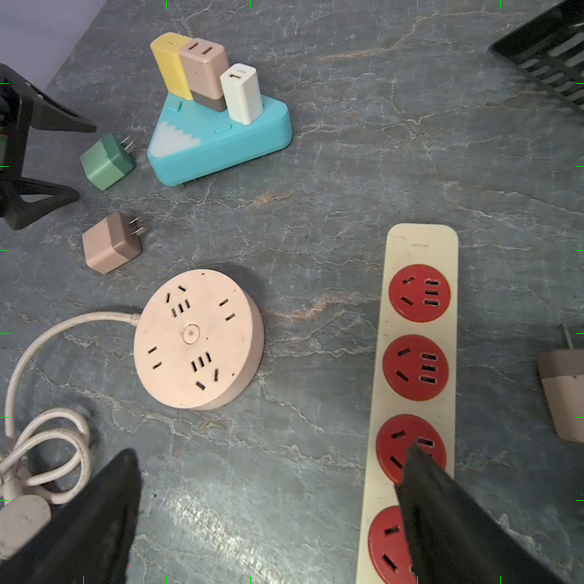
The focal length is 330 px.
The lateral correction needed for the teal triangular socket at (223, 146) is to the left.
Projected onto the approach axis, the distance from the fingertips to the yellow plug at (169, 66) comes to 29.1 cm.
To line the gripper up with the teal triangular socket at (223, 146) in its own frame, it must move 6.1 cm up.
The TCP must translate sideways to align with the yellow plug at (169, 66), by 9.2 cm left.
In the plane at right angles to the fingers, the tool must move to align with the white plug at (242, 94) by 2.2 cm left and 9.9 cm up.
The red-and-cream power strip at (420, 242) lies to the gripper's right.
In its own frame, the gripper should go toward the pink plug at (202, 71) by 5.7 cm left and 11.6 cm up.
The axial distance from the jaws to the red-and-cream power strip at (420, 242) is 15.2 cm.
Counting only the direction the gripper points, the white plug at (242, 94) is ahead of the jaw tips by 24.6 cm.
